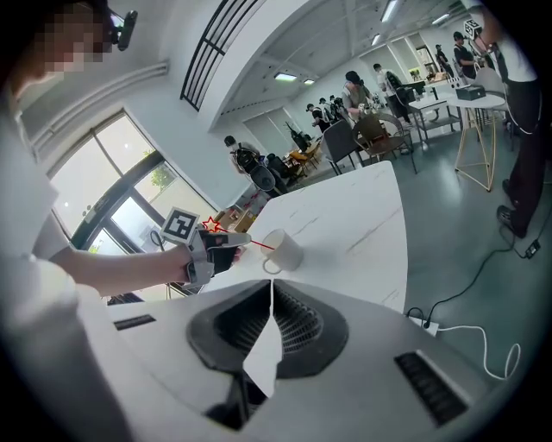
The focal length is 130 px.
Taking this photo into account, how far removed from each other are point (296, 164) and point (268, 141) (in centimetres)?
128.4

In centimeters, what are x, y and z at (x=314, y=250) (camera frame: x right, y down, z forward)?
(10.6, 8.8, 33.9)

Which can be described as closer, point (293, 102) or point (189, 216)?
point (189, 216)

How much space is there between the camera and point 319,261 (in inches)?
11.96

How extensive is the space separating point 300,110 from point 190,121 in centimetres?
435.9

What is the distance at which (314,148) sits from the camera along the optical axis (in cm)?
373.7

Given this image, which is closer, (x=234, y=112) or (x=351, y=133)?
(x=351, y=133)

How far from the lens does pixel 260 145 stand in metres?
3.66

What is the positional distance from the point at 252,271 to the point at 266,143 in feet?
14.29

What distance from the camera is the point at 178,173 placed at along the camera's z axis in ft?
7.98

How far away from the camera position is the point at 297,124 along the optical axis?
5.06m

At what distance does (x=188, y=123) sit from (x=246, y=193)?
7.508 feet

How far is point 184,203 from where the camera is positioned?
100.58 inches

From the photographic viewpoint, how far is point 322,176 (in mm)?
2811

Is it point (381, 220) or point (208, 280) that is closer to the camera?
point (208, 280)

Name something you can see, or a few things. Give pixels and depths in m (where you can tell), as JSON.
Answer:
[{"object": "cup", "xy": [282, 251], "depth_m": 0.302}, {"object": "star", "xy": [211, 225]}]

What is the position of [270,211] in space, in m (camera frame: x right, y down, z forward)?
(-0.028, -0.042, 0.747)

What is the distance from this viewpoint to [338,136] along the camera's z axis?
121.3 centimetres
